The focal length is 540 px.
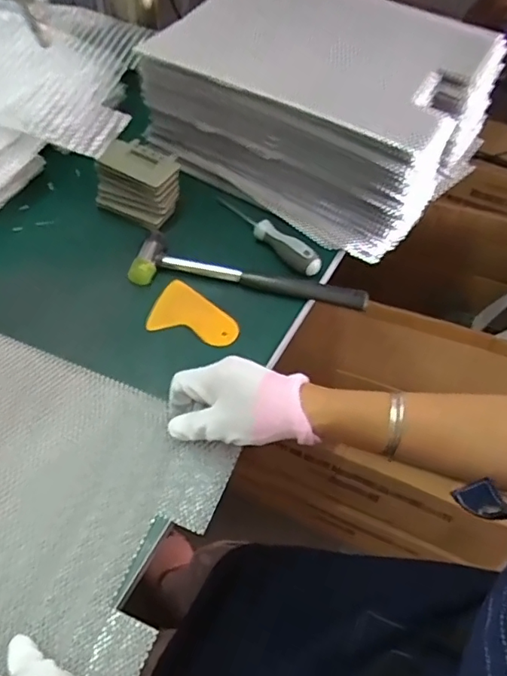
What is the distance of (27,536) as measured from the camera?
1.409ft

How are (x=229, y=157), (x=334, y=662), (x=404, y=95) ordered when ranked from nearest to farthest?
(x=334, y=662) → (x=229, y=157) → (x=404, y=95)

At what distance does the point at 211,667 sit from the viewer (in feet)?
1.784

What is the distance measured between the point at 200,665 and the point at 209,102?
587mm

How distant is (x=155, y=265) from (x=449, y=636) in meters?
0.433

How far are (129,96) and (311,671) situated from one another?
69.8cm

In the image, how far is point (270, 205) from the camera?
2.046 feet

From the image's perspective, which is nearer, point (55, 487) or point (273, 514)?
point (55, 487)

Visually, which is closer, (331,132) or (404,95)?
(331,132)

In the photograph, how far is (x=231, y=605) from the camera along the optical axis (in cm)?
59.2

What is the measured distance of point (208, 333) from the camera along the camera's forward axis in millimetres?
540

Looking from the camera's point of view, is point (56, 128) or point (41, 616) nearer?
point (41, 616)

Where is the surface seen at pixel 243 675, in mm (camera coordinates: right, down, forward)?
(-10, 339, 539)

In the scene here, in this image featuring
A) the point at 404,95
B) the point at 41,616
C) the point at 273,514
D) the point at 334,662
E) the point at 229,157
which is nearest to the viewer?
the point at 41,616

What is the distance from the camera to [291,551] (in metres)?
0.641

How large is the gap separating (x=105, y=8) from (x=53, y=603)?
722mm

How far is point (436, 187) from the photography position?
63.1 centimetres

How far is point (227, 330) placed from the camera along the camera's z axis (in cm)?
53.9

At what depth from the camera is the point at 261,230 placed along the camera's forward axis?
23.88 inches

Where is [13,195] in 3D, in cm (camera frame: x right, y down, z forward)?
(-28.8, -17.0, 63.9)

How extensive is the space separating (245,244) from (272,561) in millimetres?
366

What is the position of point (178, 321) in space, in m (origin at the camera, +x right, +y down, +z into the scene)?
(-0.076, -0.016, 0.542)

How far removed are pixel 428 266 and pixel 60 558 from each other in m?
0.641
